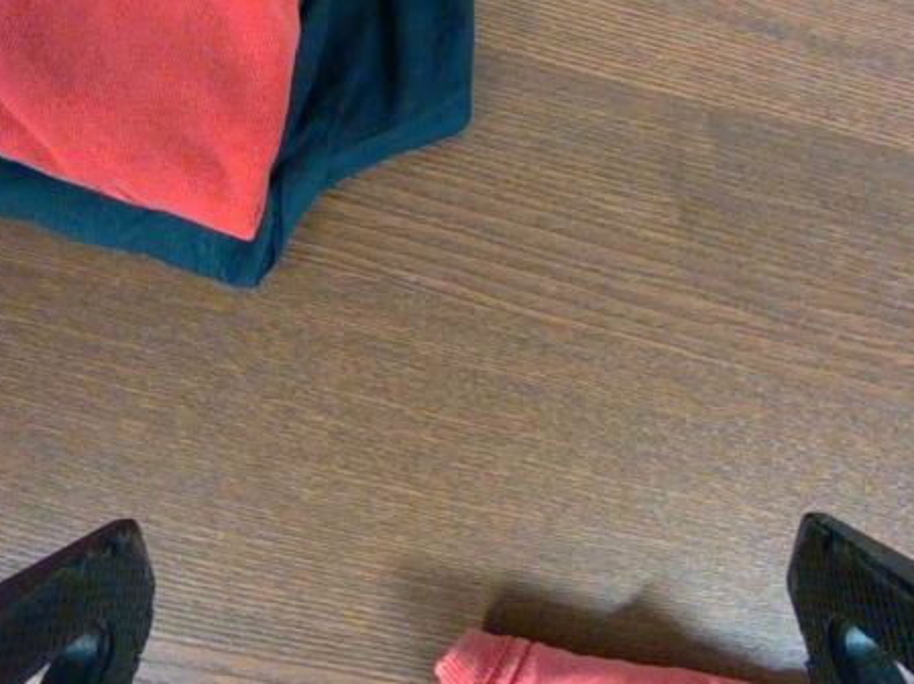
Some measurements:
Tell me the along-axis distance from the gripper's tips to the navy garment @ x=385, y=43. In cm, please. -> 20.2 centimeters
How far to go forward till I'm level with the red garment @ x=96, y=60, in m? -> 0.101 meters
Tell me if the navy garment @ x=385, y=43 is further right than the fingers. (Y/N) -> N
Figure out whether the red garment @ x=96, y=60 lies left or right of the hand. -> left
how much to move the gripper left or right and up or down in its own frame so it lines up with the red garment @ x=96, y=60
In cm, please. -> left 9.2 centimeters / up 5.9 centimeters
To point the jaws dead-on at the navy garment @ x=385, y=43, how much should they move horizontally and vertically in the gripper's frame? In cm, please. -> left 3.5 centimeters / up 5.6 centimeters
